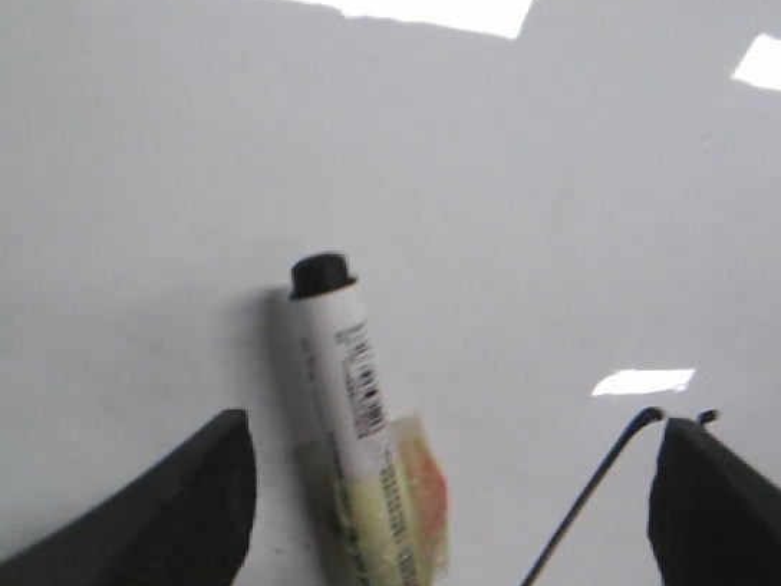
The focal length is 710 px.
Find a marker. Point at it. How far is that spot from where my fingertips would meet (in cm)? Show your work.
Where the fingertips would meet: at (457, 464), depth: about 11.6 cm
Marker: at (378, 514), depth: about 16.7 cm
Ahead = object depth - fingertip depth = 16.7 - 11.6 = 5.1 cm
Right of the fingertips: about -1.9 cm
Down from the fingertips: about 2.6 cm
Straight-line distance = sqrt(ahead^2 + right^2 + down^2) = sqrt(5.1^2 + (-1.9)^2 + 2.6^2) = 6.0 cm
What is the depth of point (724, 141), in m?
0.24
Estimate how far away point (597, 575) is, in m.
0.23
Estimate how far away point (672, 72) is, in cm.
23.3
